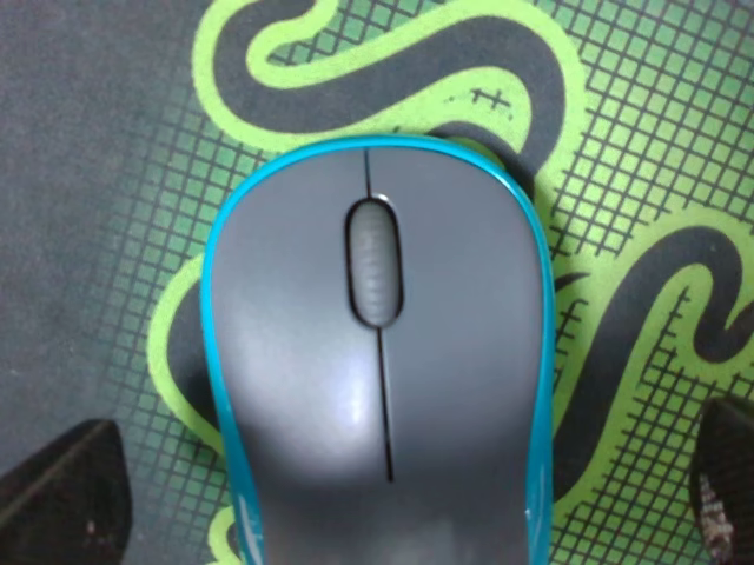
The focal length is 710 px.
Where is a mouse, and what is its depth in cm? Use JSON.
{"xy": [378, 294], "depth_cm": 10.5}
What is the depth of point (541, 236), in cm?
11.6
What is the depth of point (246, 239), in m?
0.111
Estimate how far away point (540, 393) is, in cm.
11.1
